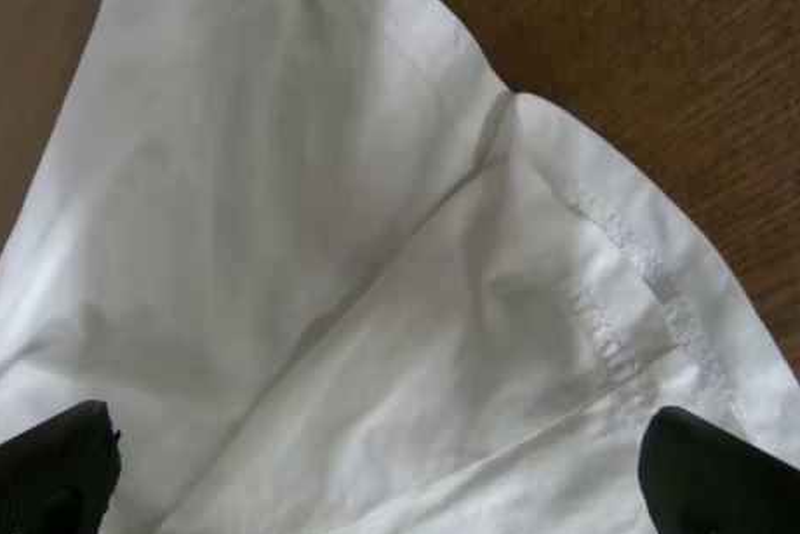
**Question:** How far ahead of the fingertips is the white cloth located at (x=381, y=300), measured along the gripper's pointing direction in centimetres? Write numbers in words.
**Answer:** ten centimetres

